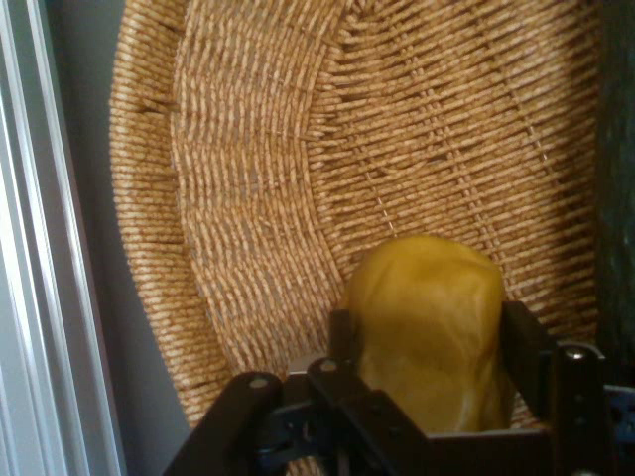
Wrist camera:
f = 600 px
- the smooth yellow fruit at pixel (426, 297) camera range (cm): 17
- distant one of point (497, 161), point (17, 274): point (17, 274)
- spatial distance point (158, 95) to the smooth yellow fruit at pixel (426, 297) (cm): 12
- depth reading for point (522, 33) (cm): 21
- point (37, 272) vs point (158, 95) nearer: point (158, 95)
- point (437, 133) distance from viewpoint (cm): 22
